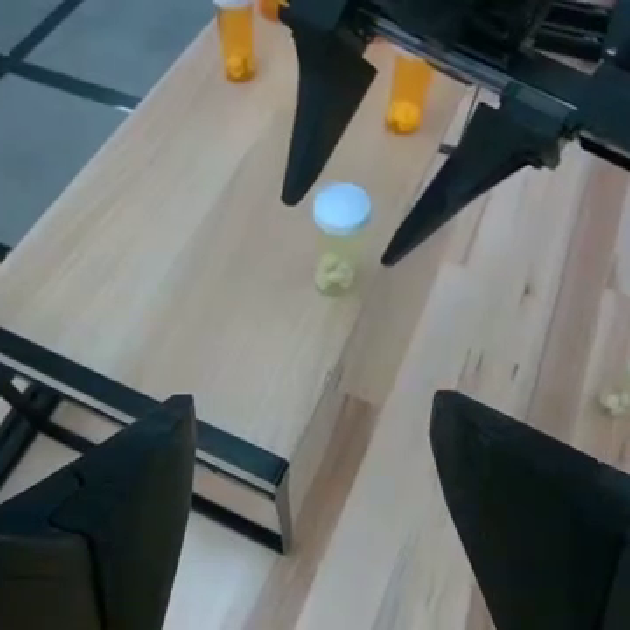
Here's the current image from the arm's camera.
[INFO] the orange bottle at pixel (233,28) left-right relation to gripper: Left.
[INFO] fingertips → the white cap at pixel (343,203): 6in.
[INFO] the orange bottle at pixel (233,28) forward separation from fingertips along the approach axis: 12in.
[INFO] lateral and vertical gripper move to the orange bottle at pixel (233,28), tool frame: 1in left; 4in up.
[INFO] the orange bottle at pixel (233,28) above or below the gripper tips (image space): Above.
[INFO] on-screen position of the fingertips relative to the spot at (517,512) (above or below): Above.
